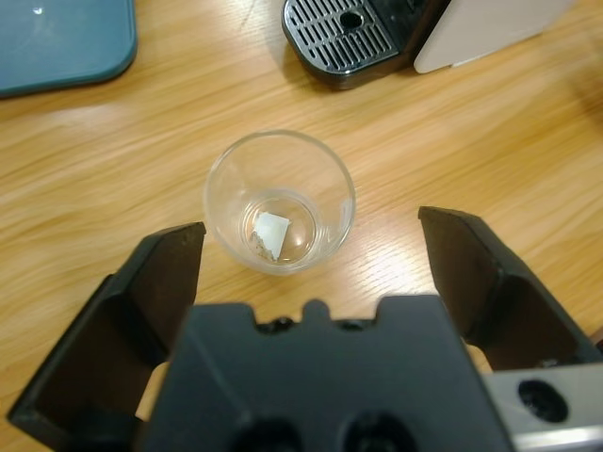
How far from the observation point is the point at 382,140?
9.25 inches

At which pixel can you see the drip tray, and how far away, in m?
(341,38), 0.218 m

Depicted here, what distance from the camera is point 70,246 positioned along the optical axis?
0.19 meters

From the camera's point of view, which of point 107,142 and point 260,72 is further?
point 260,72

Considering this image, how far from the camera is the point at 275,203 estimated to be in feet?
0.69

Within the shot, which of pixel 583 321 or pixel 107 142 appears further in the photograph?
pixel 583 321

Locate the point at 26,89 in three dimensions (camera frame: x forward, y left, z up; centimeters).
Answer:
(19.7, 20.7, 11.4)

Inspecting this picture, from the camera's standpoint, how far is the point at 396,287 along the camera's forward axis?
21.7 cm

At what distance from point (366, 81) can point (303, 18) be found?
0.223 ft

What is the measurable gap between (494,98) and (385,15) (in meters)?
0.12

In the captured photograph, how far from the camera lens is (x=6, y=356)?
0.579ft

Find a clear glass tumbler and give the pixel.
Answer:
(281, 200)

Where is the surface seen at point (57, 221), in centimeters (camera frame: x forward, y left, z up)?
(19.3, 17.6, 1.6)

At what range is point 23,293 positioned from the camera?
184mm

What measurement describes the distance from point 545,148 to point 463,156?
87 millimetres

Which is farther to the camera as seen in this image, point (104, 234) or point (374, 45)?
point (374, 45)

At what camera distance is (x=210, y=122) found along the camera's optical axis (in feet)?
0.72

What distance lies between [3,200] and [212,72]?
0.586ft

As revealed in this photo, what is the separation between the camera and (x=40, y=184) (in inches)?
7.69
